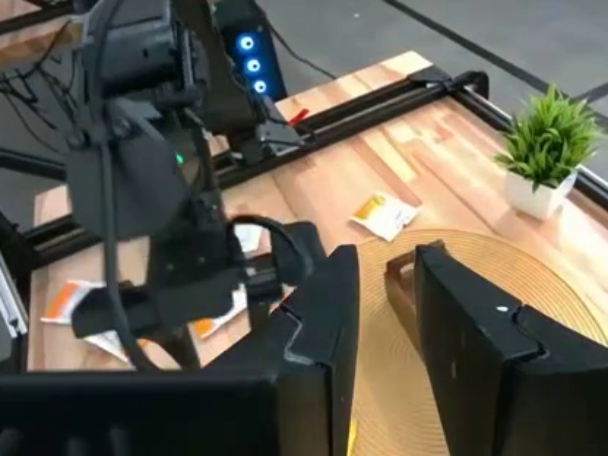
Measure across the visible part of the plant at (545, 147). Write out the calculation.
Real size: about 11.0 cm
Edge pixels: (523, 177), (581, 101)
Apparent size = sqrt((581 - 523)^2 + (177 - 101)^2) = 96 px
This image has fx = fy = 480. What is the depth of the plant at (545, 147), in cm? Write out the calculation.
Depth = focal length * real size / apparent size = 480 * 11.0 / 96 = 55.0 cm
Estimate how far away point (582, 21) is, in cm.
271.1
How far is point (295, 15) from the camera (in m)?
3.339
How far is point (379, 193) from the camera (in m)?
0.695
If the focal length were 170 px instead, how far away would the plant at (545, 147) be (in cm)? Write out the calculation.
Depth = focal length * real size / apparent size = 170 * 11.0 / 96 = 19.5 cm
